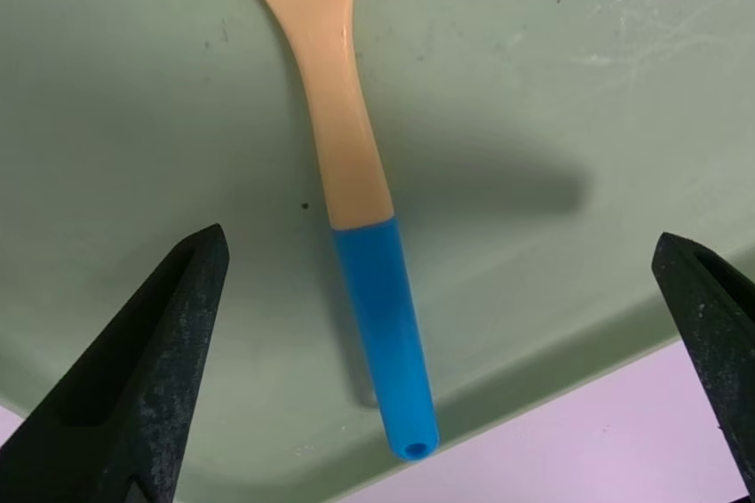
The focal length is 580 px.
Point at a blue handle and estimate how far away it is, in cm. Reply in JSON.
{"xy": [369, 245], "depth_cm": 12.1}
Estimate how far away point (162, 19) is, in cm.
10.3
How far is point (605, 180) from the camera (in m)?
0.136
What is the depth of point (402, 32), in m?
0.110
